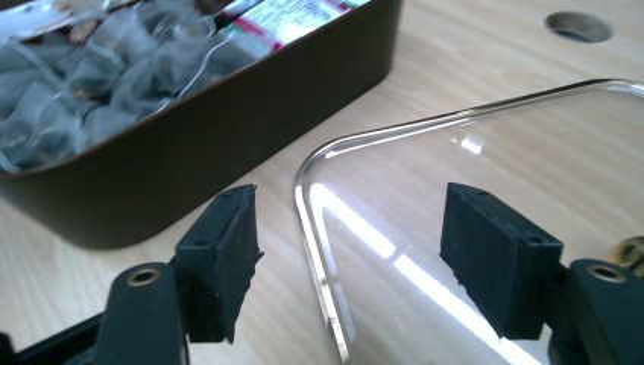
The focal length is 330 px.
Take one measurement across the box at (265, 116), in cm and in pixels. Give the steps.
Physical size ≈ 21.4 cm
Edges: (40, 221), (391, 58)
Apparent size = √((391 - 40)² + (221 - 58)²) = 387 px
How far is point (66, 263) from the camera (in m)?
0.161
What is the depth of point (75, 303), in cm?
15.0
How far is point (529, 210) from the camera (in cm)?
17.2
